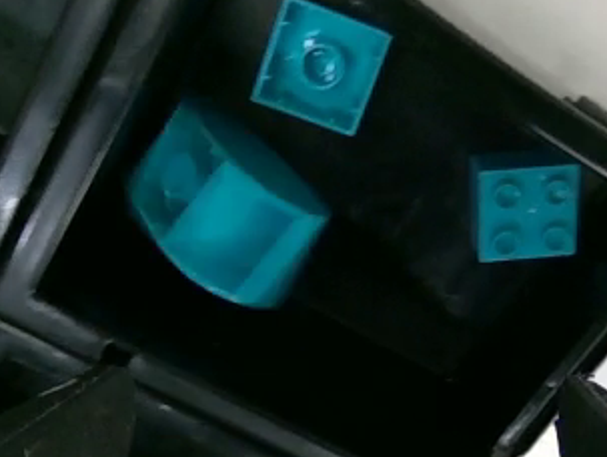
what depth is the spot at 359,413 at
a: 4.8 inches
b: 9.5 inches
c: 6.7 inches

b

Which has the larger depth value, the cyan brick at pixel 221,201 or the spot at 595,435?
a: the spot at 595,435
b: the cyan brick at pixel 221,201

b

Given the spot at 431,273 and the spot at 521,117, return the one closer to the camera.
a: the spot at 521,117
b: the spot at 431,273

a

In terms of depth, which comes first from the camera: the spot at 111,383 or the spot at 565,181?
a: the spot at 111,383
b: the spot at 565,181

a

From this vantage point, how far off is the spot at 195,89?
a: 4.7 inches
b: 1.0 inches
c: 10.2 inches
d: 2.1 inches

c

